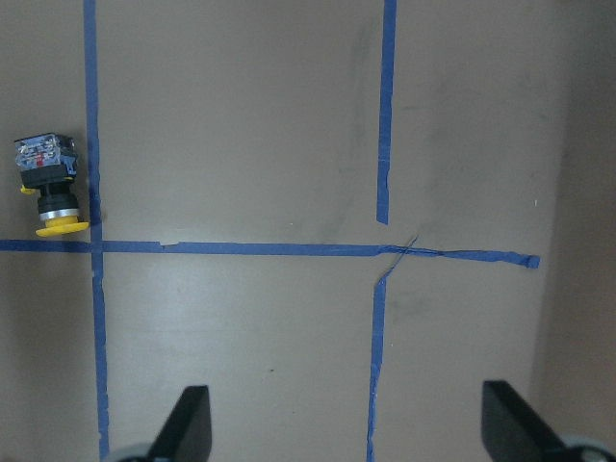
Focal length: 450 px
Prompt: Looking from the camera, how much further away is the spot at pixel (85, 17) than the spot at pixel (186, 436)?
1: 23.8 cm 2: 40.2 cm 3: 114.5 cm 4: 67.9 cm
Response: 1

Prompt: For this image, determine the depth of the spot at pixel (355, 279).
1: 113.6 cm 2: 195.8 cm 3: 65.9 cm 4: 38.2 cm
Response: 4

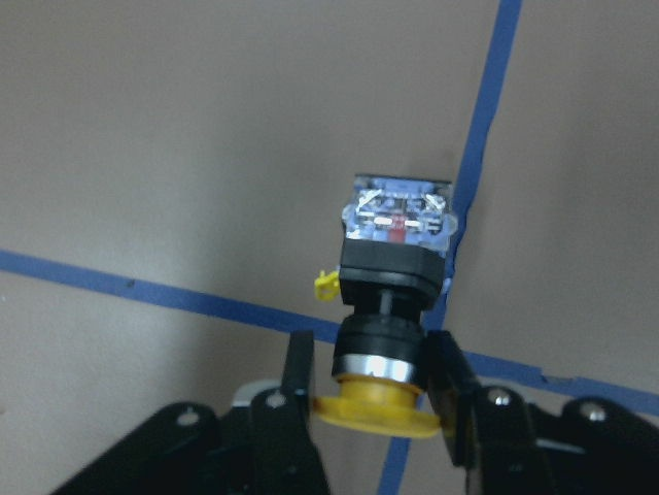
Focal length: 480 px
Prompt: For this image, determine the depth of the spot at pixel (175, 427).
1: 58.9 cm 2: 10.2 cm 3: 18.3 cm 4: 32.8 cm
Response: 2

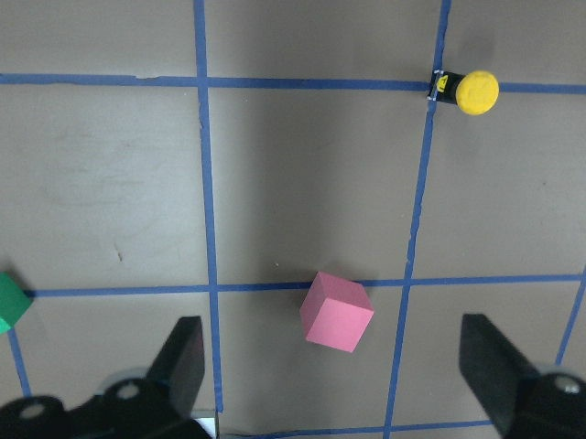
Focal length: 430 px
Prompt: For this image, determine the depth of the spot at pixel (216, 300).
1: 107.0 cm 2: 74.4 cm 3: 153.8 cm 4: 51.7 cm
Response: 4

